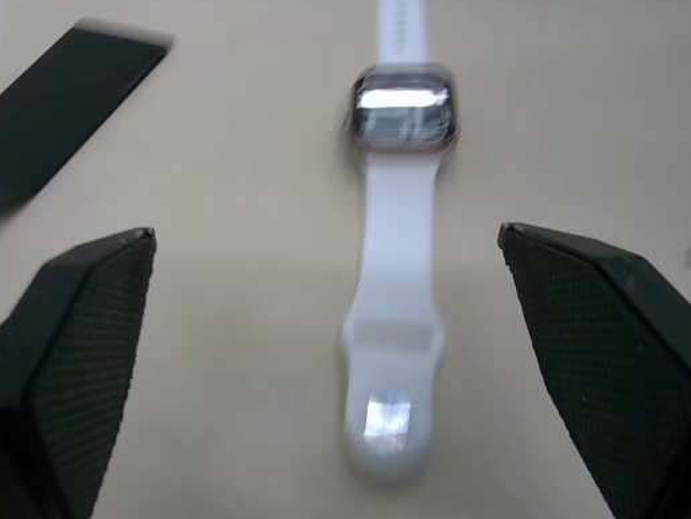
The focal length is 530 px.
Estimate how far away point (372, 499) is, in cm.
11.6
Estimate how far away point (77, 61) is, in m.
0.251
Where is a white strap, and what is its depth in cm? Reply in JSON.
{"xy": [402, 19], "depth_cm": 23.9}
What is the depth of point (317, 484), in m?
0.118
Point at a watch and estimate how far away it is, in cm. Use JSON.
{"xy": [402, 120], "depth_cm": 18.8}
